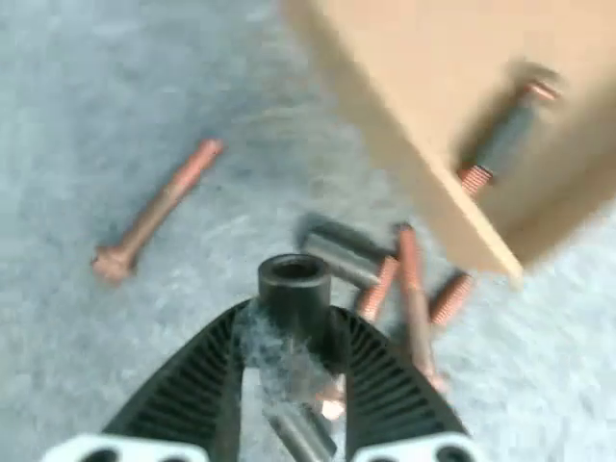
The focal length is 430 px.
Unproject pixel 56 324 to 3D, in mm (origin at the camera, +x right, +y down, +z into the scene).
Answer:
(-117, 42, 195)

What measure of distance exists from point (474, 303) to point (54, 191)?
0.652ft

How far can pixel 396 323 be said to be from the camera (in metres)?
0.20

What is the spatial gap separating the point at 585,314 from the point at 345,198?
0.415ft

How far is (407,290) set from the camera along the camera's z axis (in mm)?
192

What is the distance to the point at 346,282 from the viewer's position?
0.662ft

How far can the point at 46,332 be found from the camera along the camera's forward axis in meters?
0.19

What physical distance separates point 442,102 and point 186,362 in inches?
6.46

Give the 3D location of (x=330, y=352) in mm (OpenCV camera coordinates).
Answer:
(3, 31, 111)

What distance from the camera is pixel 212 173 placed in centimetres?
20.0

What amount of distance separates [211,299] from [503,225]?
0.459ft

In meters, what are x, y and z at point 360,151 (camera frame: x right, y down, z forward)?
(0.020, -0.038, 0.204)

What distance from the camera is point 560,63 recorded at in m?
0.21

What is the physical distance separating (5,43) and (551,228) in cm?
25.2

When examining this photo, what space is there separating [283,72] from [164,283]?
0.11 m

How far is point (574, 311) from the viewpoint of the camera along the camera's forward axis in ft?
0.68

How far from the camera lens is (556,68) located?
0.21 meters

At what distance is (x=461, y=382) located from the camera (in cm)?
20.3
